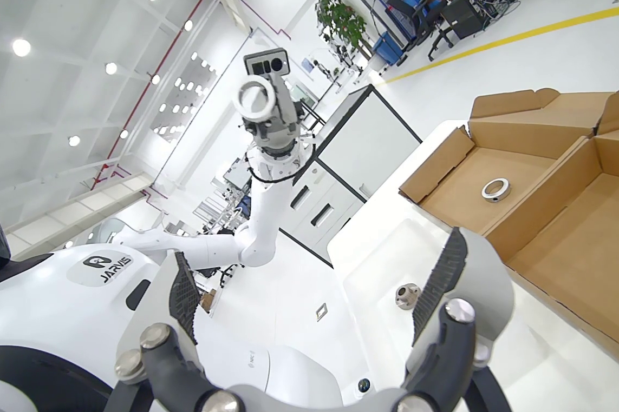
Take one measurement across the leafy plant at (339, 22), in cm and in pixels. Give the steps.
Physical size ~ 75.6 cm
Edges: (316, 14), (365, 31)
Apparent size = sqrt((365 - 316)**2 + (31 - 14)**2) = 52 px
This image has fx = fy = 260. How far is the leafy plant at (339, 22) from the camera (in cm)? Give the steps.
Depth = focal length * physical size / apparent size = 260 * 75.6 / 52 = 378.0 cm
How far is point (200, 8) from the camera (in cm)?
487.8
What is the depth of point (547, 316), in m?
0.32
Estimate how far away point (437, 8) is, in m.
3.18
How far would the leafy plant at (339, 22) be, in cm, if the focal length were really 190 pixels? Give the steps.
Depth = focal length * physical size / apparent size = 190 * 75.6 / 52 = 276.2 cm
